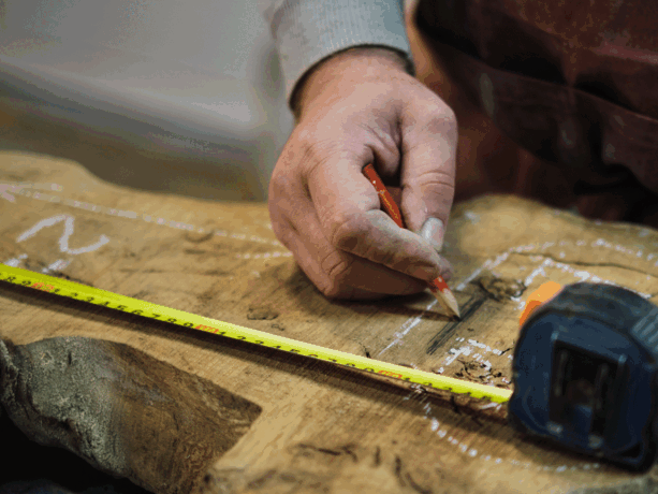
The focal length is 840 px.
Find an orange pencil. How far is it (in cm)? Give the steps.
Location: (398, 219)
Edge pixels: (366, 165), (458, 318)
Size in the image = √((458 − 366)² + (318 − 165)²) = 179 px
Real size ≈ 7.9 cm
Depth = focal length × real size ÷ size in the image = 840 × 7.9 ÷ 179 = 37.1 cm
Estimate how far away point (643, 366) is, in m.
0.26
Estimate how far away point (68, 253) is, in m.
0.43
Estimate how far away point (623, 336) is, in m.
0.26
